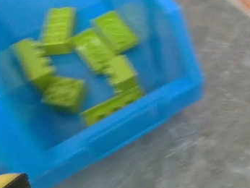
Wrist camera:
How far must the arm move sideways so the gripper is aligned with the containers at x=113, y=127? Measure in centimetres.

4.3 centimetres left

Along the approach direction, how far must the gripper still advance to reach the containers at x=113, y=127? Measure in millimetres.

120 millimetres

